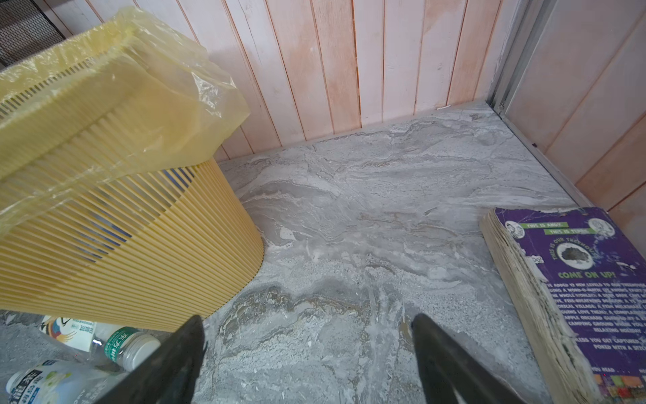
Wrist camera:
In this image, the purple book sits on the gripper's right.
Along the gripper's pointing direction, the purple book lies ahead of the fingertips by 143 mm.
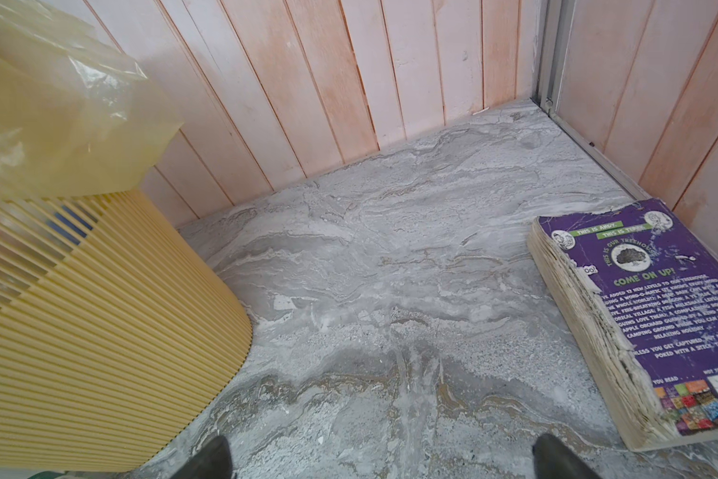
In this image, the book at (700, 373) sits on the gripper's right.
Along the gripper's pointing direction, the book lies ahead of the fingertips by 107 mm.
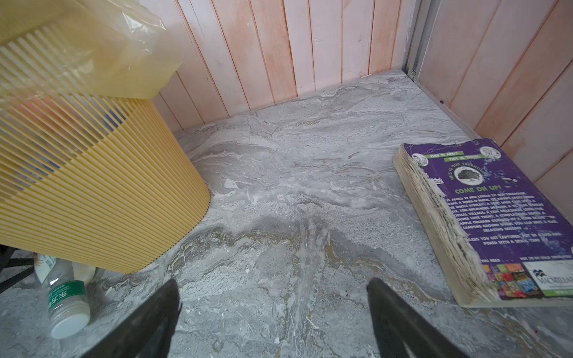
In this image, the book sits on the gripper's right.
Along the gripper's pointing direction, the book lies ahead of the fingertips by 100 mm.
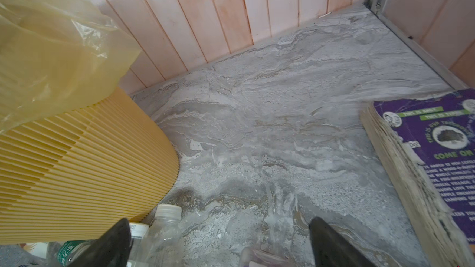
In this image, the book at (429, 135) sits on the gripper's right.
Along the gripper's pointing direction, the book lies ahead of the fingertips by 132 mm.
